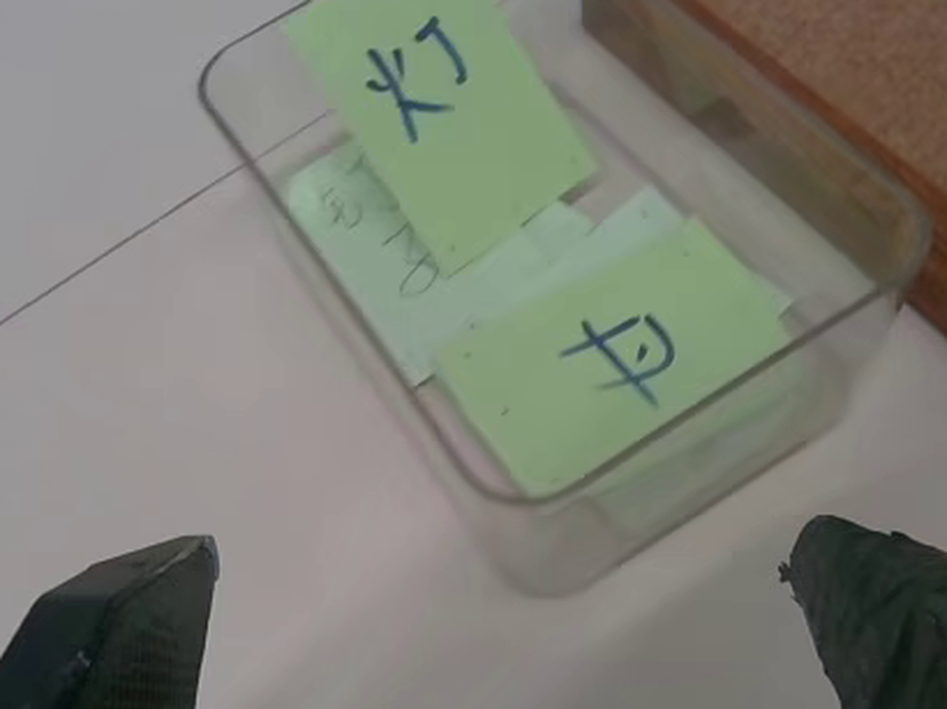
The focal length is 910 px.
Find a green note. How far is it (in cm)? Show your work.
Position in the image: (440, 98)
Opposite edges: (360, 150), (517, 48)
Size in pixels = √((517 − 360)² + (150 − 48)²) = 187 px
Physical size ≈ 5.2 cm
Distance = focal length × physical size / size in pixels = 910 × 5.2 / 187 = 25.3 cm
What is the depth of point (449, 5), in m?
0.246
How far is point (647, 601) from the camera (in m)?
0.199
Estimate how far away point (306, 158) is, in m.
0.264
